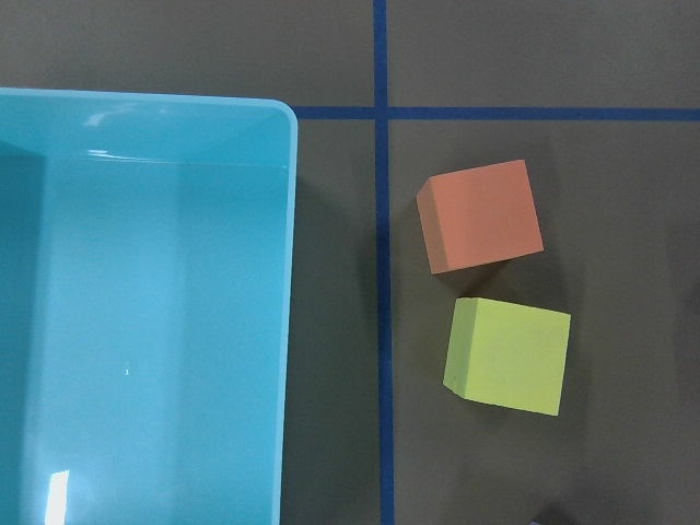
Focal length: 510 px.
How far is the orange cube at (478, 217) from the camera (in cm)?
32.4
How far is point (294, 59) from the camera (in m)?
0.384
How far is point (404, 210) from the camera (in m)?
0.380
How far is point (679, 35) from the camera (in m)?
0.396
